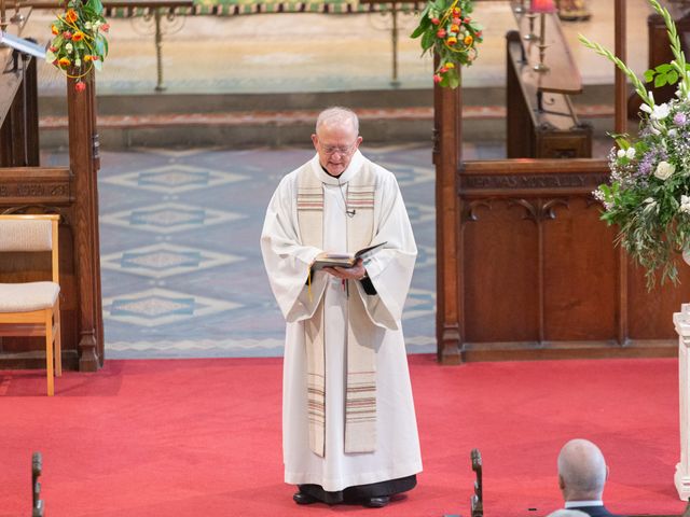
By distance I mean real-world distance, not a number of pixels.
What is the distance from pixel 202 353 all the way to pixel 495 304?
6.58 feet

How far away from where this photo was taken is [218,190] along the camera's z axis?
28656mm

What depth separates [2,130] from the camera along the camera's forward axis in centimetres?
1937

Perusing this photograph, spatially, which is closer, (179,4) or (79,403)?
(79,403)

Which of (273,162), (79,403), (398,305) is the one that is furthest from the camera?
(273,162)

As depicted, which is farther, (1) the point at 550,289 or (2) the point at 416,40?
(2) the point at 416,40

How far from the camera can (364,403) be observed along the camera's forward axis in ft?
46.9

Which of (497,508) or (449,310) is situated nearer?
(497,508)

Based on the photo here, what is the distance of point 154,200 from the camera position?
2789cm

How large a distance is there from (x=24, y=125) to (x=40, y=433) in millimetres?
3641

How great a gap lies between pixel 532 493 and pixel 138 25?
947 inches

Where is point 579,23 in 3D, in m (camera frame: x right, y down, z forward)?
(1.99, -2.00, 26.67)

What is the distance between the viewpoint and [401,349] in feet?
47.6

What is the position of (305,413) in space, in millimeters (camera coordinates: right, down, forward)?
(-181, 712, 14437)

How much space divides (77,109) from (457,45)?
7.83 ft

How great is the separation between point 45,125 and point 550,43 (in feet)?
13.2

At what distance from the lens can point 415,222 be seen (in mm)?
26344

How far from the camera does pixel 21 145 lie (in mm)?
19547

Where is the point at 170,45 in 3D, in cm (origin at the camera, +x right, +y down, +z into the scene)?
(-211, -258, 3797)

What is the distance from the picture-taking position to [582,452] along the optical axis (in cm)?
999

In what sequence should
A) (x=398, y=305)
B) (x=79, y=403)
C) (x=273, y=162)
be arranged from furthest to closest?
1. (x=273, y=162)
2. (x=79, y=403)
3. (x=398, y=305)

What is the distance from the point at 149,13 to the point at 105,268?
469 inches

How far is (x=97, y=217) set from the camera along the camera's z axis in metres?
19.0
